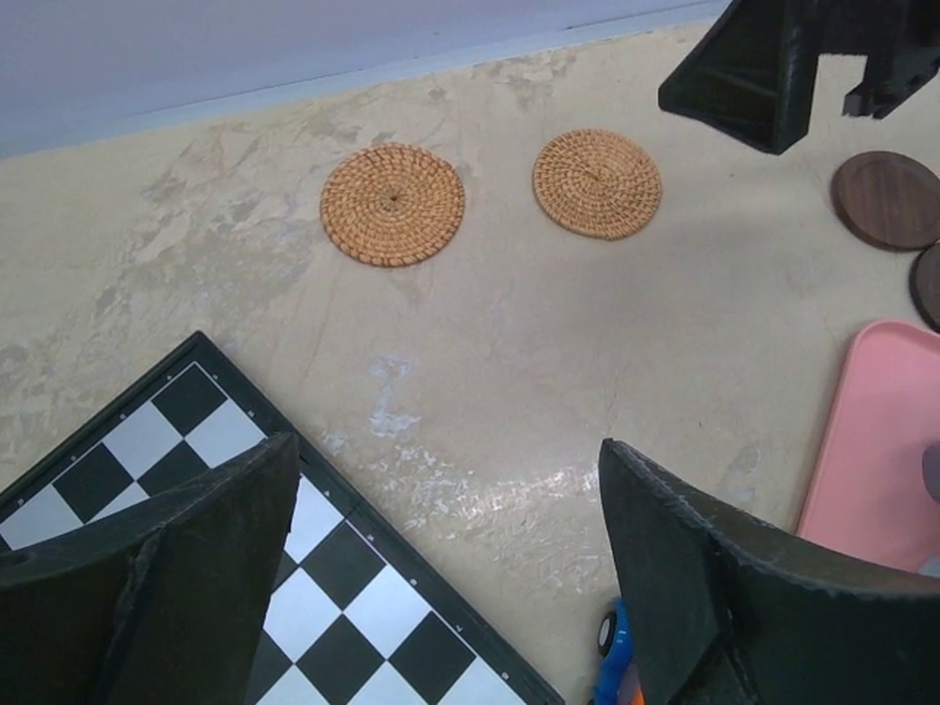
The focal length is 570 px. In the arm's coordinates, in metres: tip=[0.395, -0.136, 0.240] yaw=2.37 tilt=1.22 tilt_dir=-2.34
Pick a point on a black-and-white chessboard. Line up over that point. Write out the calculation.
Black-and-white chessboard: at (367, 624)
Where the gripper would land: (462, 531)
Offset right in the picture ≈ -0.052 m
Offset up in the picture ≈ -0.052 m
Picture right, in the arm's axes = (cos(yaw), sin(yaw)) = (cos(2.37), sin(2.37)) = (-0.717, 0.697)
Picture up, in the arm's axes = (-sin(yaw), cos(yaw)) = (-0.697, -0.717)
Move = offset right · picture right + offset up · picture up = -0.052 · (-0.717, 0.697) + (-0.052) · (-0.697, -0.717) = (0.074, 0.001) m
New position = tip + move = (0.395, -0.136) + (0.074, 0.001) = (0.469, -0.135) m
Length of the move = √(0.074² + 0.001²) = 0.074 m
Lined up before the move (within 0.02 m)? 0.074 ≥ 0.02, so no
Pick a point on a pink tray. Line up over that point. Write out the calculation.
Pink tray: at (870, 510)
Where the gripper would land: (462, 531)
Offset right in the picture ≈ 0.261 m
Offset up in the picture ≈ 0.011 m
Picture right, in the arm's axes = (cos(yaw), sin(yaw)) = (cos(2.37), sin(2.37)) = (-0.717, 0.697)
Picture up, in the arm's axes = (-sin(yaw), cos(yaw)) = (-0.697, -0.717)
Move = offset right · picture right + offset up · picture up = 0.261 · (-0.717, 0.697) + 0.011 · (-0.697, -0.717) = (-0.195, 0.174) m
New position = tip + move = (0.395, -0.136) + (-0.195, 0.174) = (0.200, 0.038) m
Length of the move = √((-0.195)² + 0.174²) = 0.261 m
Lined up before the move (within 0.02 m)? 0.261 ≥ 0.02, so no
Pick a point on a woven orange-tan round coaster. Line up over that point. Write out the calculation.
Woven orange-tan round coaster: at (595, 179)
Where the gripper would land: (462, 531)
Offset right in the picture ≈ 0.100 m
Offset up in the picture ≈ 0.258 m
Picture right, in the arm's axes = (cos(yaw), sin(yaw)) = (cos(2.37), sin(2.37)) = (-0.717, 0.697)
Picture up, in the arm's axes = (-sin(yaw), cos(yaw)) = (-0.697, -0.717)
Move = offset right · picture right + offset up · picture up = 0.100 · (-0.717, 0.697) + 0.258 · (-0.697, -0.717) = (-0.252, -0.115) m
New position = tip + move = (0.395, -0.136) + (-0.252, -0.115) = (0.143, -0.251) m
Length of the move = √((-0.252)² + (-0.115)²) = 0.277 m
Lined up before the move (within 0.02 m)? 0.277 ≥ 0.02, so no
